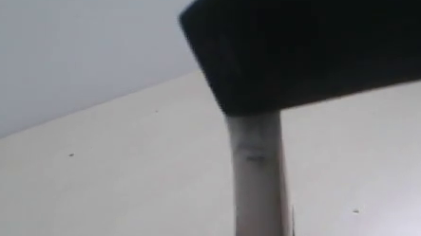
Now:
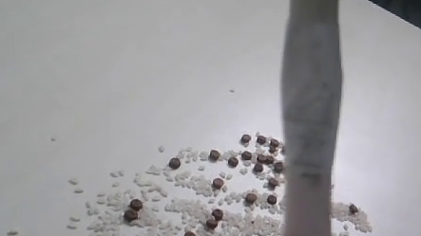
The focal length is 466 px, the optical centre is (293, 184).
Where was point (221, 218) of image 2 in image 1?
out of view
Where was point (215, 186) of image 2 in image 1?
out of view
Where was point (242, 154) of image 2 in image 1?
out of view
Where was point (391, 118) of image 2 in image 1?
out of view
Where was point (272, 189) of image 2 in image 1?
out of view
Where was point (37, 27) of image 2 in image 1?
[183, 166]
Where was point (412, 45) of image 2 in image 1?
out of view
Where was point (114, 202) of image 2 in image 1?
out of view
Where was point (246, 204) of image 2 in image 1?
out of view
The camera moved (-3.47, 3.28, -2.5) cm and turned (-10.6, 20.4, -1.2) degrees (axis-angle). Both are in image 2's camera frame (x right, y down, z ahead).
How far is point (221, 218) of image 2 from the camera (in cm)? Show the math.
Same point in image 1: out of view, so can't triangulate
Estimated depth ≈ 30.6 cm
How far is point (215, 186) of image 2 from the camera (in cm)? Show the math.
Same point in image 1: out of view, so can't triangulate
Estimated depth ≈ 32.5 cm
